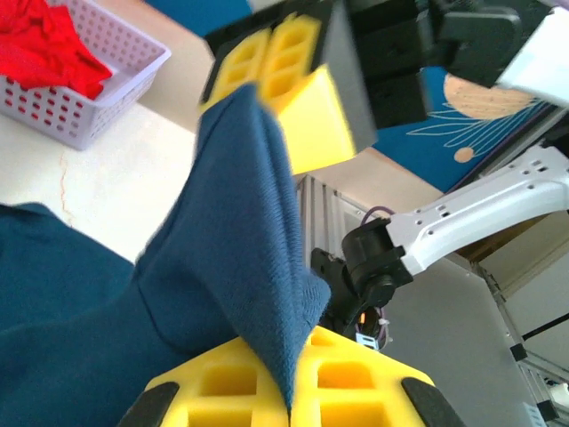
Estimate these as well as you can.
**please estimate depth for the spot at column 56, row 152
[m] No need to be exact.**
0.43

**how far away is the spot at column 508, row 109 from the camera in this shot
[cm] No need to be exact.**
63

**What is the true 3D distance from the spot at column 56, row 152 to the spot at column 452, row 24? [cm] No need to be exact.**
44

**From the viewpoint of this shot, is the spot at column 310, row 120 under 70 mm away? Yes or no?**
no

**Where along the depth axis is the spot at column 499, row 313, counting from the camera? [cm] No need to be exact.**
80

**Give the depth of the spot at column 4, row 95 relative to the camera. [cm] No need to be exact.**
40

